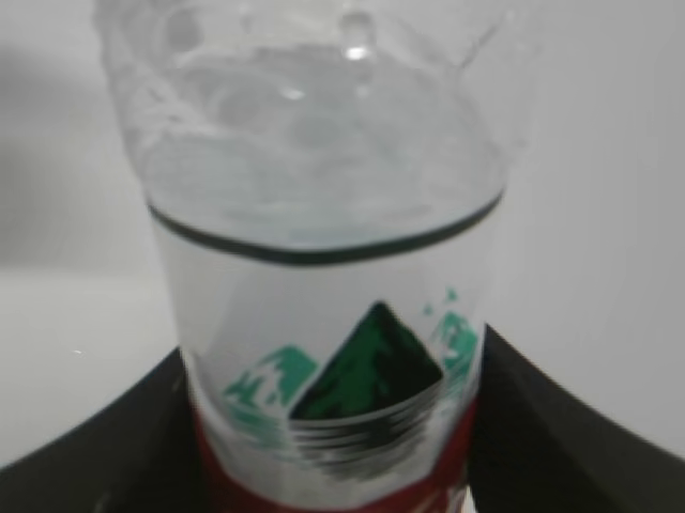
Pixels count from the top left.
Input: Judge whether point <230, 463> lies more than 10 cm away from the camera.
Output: nope
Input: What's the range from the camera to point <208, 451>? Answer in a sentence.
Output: Measured from the camera, point <208, 451> is 9.5 cm away.
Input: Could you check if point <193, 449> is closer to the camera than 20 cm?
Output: yep
